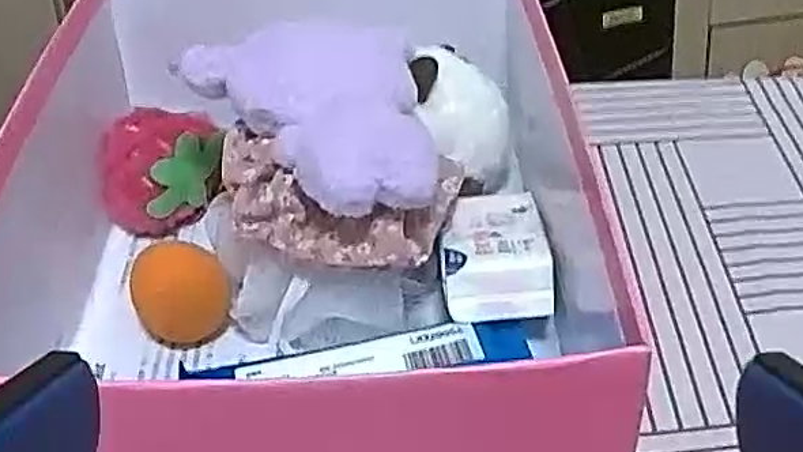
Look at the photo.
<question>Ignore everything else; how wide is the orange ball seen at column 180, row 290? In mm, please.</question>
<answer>40mm</answer>
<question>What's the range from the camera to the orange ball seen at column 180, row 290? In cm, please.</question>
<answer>39cm</answer>
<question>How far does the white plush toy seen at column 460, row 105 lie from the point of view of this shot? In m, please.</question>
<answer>0.44m</answer>
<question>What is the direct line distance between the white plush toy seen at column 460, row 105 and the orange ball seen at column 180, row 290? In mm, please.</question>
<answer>145mm</answer>
